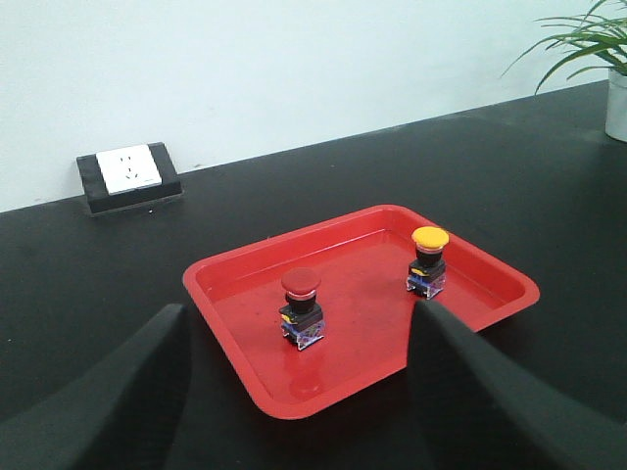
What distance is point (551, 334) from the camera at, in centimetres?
49.8 cm
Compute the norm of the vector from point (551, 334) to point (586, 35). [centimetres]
73.6 cm
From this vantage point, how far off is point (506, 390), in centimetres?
7.9 cm
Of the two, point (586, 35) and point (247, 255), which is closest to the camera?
point (247, 255)
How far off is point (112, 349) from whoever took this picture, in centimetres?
49.9 cm
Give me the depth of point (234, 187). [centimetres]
84.6 cm
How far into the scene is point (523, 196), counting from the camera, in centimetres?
78.2 cm
